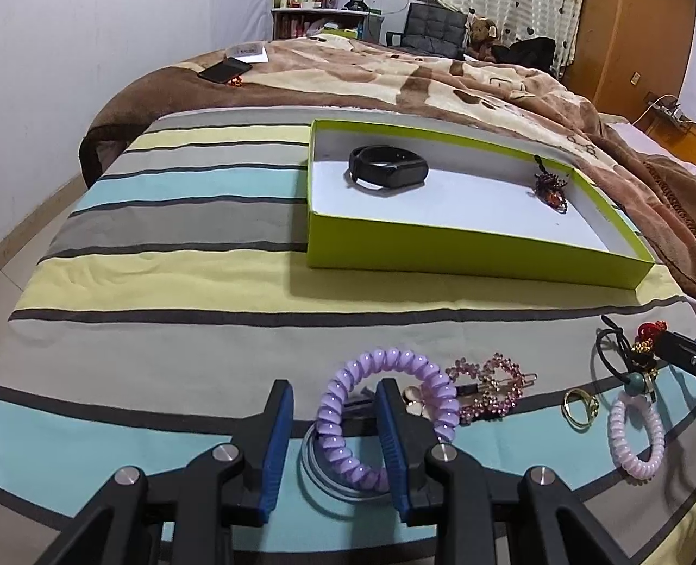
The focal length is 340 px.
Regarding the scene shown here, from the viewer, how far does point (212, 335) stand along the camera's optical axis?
139 mm

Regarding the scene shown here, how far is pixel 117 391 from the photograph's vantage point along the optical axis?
0.111 meters

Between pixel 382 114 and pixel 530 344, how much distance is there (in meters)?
0.320

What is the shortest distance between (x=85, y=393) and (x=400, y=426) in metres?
0.132

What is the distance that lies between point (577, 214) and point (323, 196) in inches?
10.13

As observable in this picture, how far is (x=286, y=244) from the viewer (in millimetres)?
187

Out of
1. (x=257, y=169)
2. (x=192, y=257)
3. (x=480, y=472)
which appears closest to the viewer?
(x=480, y=472)

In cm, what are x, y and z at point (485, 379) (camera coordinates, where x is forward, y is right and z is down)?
(13.1, 5.9, 4.1)

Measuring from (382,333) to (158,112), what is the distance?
670mm

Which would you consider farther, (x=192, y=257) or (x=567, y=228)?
(x=567, y=228)

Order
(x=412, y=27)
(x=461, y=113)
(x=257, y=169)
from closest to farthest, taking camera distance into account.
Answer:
(x=257, y=169), (x=461, y=113), (x=412, y=27)

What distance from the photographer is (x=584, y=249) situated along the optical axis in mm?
177

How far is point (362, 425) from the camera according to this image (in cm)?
12.1

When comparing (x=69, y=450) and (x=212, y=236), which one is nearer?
(x=69, y=450)

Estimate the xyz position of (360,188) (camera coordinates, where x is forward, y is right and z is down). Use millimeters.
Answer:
(238, 9, -68)

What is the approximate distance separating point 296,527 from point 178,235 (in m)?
0.169

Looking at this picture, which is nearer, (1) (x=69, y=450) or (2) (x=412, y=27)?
(1) (x=69, y=450)

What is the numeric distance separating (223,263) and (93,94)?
1.473 m

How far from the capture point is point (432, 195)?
24.5 cm

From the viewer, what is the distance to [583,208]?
0.277 meters

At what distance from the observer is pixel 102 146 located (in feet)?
2.016

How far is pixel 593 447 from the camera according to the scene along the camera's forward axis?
0.117 meters

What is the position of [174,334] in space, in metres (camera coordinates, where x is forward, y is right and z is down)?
(0.136, -0.079, 0.023)
